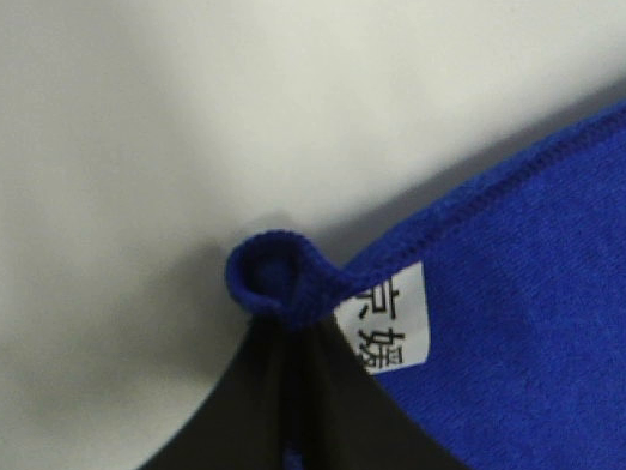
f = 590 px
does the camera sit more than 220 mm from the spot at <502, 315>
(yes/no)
no

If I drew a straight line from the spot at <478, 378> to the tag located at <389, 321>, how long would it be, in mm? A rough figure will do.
28

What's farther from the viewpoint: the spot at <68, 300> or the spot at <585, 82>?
spot at <585, 82>

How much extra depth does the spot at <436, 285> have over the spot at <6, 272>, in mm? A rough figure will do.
23

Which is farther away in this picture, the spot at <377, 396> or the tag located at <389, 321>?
tag located at <389, 321>

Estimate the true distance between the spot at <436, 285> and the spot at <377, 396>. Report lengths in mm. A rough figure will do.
54

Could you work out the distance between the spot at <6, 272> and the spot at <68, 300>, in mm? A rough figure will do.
13

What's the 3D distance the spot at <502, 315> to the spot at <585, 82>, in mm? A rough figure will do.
70

